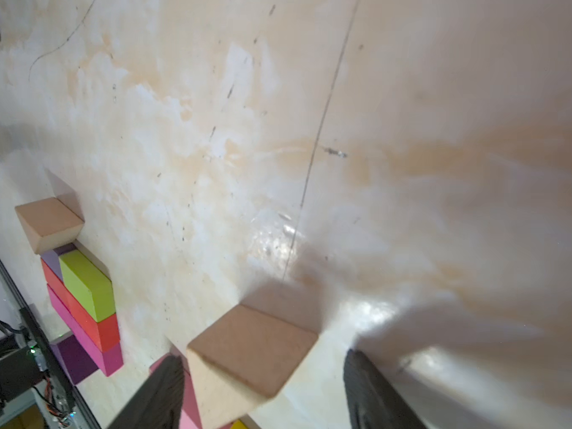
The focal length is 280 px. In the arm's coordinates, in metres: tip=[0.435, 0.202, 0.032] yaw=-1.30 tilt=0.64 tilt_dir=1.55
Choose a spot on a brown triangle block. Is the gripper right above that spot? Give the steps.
Brown triangle block: pixel (246, 354)
Going straight down, the gripper lands at: (265, 369)
Error right in the image ~ -0.008 m
Error up in the image ~ 0.000 m
Image right, in the arm's axes = (cos(yaw), sin(yaw)) = (cos(-1.30), sin(-1.30)) = (0.267, -0.964)
Image up, in the arm's axes = (-sin(yaw), cos(yaw)) = (0.964, 0.267)
Move = error right * image right + error up * image up = -0.008 * (0.267, -0.964) + 0.000 * (0.964, 0.267) = (-0.002, 0.008) m
Goal = tip + move = (0.435, 0.202) + (-0.002, 0.008) = (0.433, 0.210) m
Length of the move = sqrt((-0.002)**2 + 0.008**2) = 0.008 m
Lined up (within 0.02 m)? 0.008 < 0.02, so yes
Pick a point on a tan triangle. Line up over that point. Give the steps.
Tan triangle: pixel (227, 400)
Going straight down, the gripper lands at: (265, 369)
Error right in the image ~ -0.008 m
Error up in the image ~ -0.010 m
Image right, in the arm's axes = (cos(yaw), sin(yaw)) = (cos(-1.30), sin(-1.30)) = (0.267, -0.964)
Image up, in the arm's axes = (-sin(yaw), cos(yaw)) = (0.964, 0.267)
Move = error right * image right + error up * image up = -0.008 * (0.267, -0.964) + (-0.010) * (0.964, 0.267) = (-0.012, 0.005) m
Goal = tip + move = (0.435, 0.202) + (-0.012, 0.005) = (0.423, 0.207) m
Length of the move = sqrt((-0.012)**2 + 0.005**2) = 0.013 m
Already lined up (within 0.02 m)? 0.013 < 0.02, so yes
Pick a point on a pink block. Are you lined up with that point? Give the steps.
Pink block: pixel (109, 361)
Going straight down, the gripper lands at: (265, 369)
Error right in the image ~ -0.178 m
Error up in the image ~ -0.115 m (measured in the arm's xy plane; from this camera angle, the point appears above the landing spot)
Image right, in the arm's axes = (cos(yaw), sin(yaw)) = (cos(-1.30), sin(-1.30)) = (0.267, -0.964)
Image up, in the arm's axes = (-sin(yaw), cos(yaw)) = (0.964, 0.267)
Move = error right * image right + error up * image up = -0.178 * (0.267, -0.964) + (-0.115) * (0.964, 0.267) = (-0.158, 0.141) m
Goal = tip + move = (0.435, 0.202) + (-0.158, 0.141) = (0.277, 0.343) m
Length of the move = sqrt((-0.158)**2 + 0.141**2) = 0.212 m
Lined up (within 0.02 m)? 0.212 >= 0.02, so no
